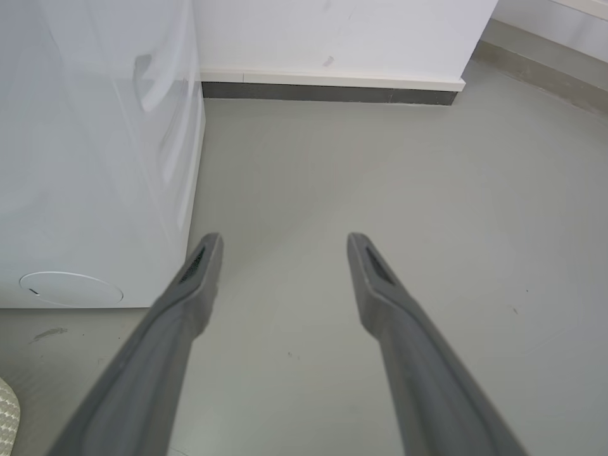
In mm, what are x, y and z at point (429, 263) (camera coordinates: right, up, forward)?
(219, -62, 566)

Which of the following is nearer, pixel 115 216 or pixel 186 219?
pixel 115 216

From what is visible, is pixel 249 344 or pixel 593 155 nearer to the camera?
pixel 249 344

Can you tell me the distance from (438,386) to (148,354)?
61 millimetres

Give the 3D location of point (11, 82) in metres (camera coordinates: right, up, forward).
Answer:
(-0.168, 0.084, 0.161)

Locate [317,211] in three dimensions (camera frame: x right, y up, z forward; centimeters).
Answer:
(2.6, 3.2, 61.4)

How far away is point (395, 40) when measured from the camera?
74.5cm

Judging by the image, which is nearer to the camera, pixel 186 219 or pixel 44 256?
pixel 44 256

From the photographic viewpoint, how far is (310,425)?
39.4 centimetres

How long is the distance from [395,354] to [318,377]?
39.6 cm

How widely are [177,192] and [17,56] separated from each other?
301mm

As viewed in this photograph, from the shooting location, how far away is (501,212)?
0.66 m

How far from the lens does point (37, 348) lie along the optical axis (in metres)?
0.40

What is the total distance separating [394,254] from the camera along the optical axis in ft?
1.87

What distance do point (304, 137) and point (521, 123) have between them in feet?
2.00

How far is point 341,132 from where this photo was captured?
77.8 centimetres

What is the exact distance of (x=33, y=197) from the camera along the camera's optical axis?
233 millimetres

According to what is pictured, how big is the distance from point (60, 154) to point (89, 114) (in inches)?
1.54

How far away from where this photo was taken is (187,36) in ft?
1.80

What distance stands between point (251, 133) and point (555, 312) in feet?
2.24

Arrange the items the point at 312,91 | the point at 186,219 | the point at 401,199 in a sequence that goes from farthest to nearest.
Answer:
the point at 312,91, the point at 401,199, the point at 186,219

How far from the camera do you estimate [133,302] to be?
409 mm

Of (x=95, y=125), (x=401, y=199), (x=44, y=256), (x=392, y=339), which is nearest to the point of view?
(x=392, y=339)
